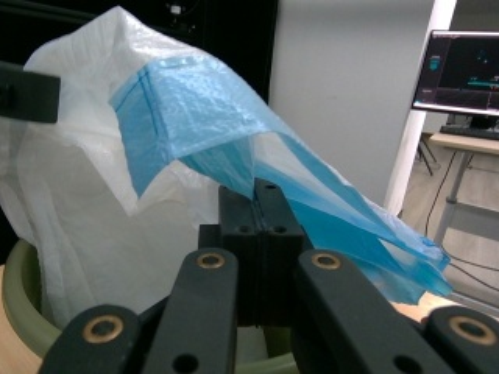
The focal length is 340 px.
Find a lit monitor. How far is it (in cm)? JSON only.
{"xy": [488, 70], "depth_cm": 145.1}
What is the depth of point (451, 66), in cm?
151.2
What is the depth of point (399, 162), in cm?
178.2
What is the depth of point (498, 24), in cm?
568.7
